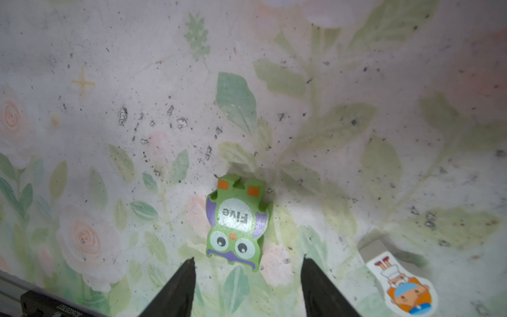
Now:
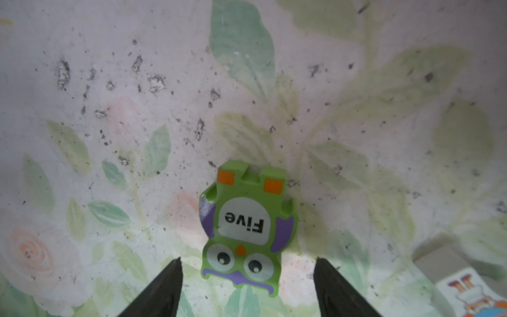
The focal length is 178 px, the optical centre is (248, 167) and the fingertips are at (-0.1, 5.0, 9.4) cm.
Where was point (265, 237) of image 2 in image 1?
[249, 226]
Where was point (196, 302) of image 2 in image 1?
[202, 281]
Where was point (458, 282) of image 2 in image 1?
[380, 262]
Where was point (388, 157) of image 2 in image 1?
[333, 173]
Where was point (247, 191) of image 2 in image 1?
[237, 194]
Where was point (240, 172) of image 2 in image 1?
[232, 181]
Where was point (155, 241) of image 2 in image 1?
[175, 231]
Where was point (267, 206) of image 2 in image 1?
[250, 205]
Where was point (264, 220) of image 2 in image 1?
[247, 214]
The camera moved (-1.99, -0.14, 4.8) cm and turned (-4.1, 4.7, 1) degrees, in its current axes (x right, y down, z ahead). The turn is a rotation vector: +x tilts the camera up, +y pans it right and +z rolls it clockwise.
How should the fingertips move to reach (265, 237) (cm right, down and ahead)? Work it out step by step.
In image 1: (249, 226)
Lens distortion: small
Without the rotation = (249, 226) rotated by (4.1, -4.7, -1) degrees = (235, 212)
Parallax in x = 235 - 265 = -30 px
Pixels from centre = 235 - 248 = -13 px
Depth = (focal length · move right - pixels from centre · move ahead) / parallax = (178 · (-1.99) - (-13) · 4.8) / (-30) = (-354.22 - (-62.4)) / (-30) = -291.82 / (-30) = 9.7 cm
Right of the camera ≈ 0.9 cm
Down from the camera ≈ 3.6 cm
From the fingertips = (right, down, depth) - fingertips = (0.9, 3.6, 9.7) - (-0.1, 5.0, 9.4) = (1.0, -1.4, 0.3) cm
Between the fingers? maybe
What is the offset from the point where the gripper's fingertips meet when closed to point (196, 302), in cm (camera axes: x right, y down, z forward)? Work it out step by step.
In image 1: (202, 281)
Lens distortion: small
Without the rotation = (202, 281) rotated by (4.1, -4.7, -1) degrees = (190, 267)
Parallax in y = 267 - 302 = -35 px
Pixels from centre = 267 - 167 = 100 px
Depth = (focal length · move down - pixels from centre · move ahead) / parallax = (178 · (-0.14) - 100 · 4.8) / (-35) = (-24.92 - 480) / (-35) = -504.92 / (-35) = 14.4 cm
Right of the camera ≈ -4.2 cm
Down from the camera ≈ 10.2 cm
From the fingertips = (right, down, depth) - fingertips = (-4.2, 10.2, 14.4) - (-0.1, 5.0, 9.4) = (-4.1, 5.2, 5.0) cm
Between the fingers? no
